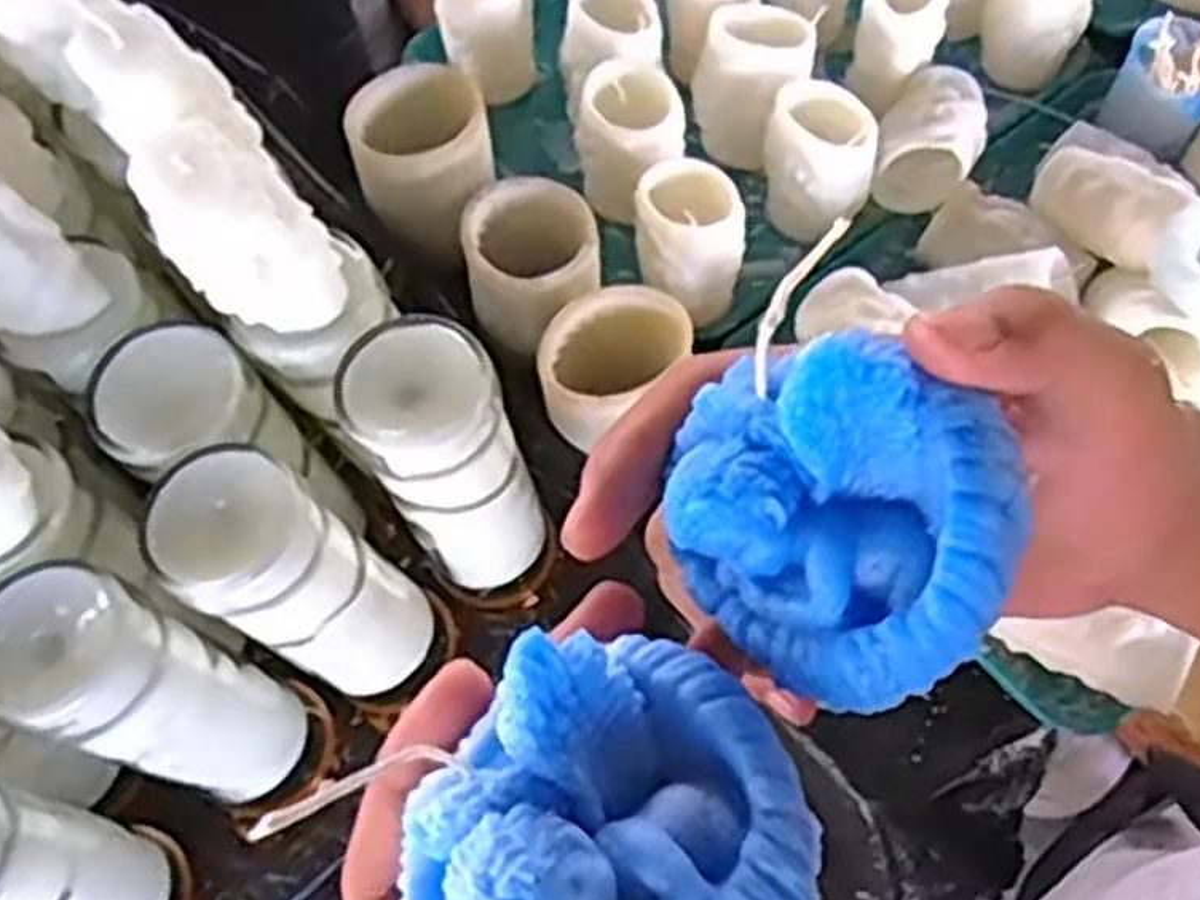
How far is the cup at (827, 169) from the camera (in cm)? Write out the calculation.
Edge pixels: (808, 78), (808, 242)
Physical size ≈ 11.4 cm
Size in the image = 242 − 78 = 164 px
Focal length ≈ 1210 px
Distance from the camera = focal length × physical size / size in the image = 1210 × 11.4 / 164 = 84.1 cm
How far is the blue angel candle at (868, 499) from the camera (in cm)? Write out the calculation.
Edge pixels: (846, 330), (846, 714)
Physical size ≈ 7.5 cm
Size in the image = 714 − 330 = 384 px
Distance from the camera = focal length × physical size / size in the image = 1210 × 7.5 / 384 = 23.6 cm
